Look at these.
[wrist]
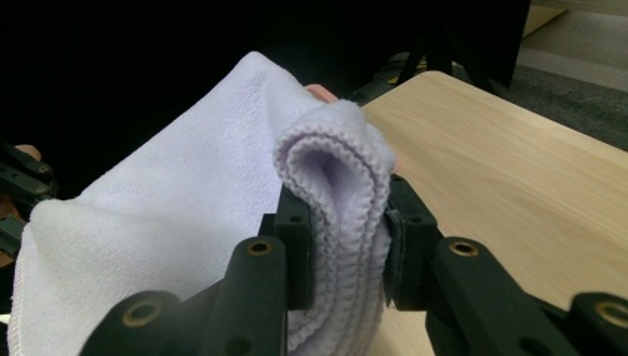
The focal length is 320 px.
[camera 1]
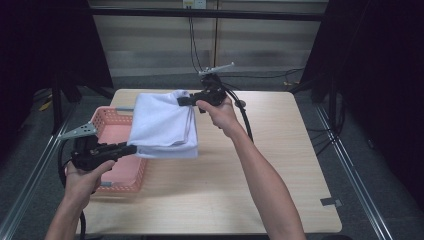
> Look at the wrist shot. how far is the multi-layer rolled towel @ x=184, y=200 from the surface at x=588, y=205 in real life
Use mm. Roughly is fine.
roughly 343 millimeters
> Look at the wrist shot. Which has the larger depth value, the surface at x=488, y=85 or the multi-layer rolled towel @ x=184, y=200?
the surface at x=488, y=85
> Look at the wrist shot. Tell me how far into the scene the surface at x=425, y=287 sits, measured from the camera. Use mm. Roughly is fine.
roughly 77 millimeters
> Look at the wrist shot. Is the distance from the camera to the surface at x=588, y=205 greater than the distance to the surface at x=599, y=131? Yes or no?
no
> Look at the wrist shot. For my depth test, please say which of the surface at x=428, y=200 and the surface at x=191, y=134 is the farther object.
the surface at x=428, y=200
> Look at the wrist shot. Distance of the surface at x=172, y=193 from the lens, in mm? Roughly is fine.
roughly 167 millimeters
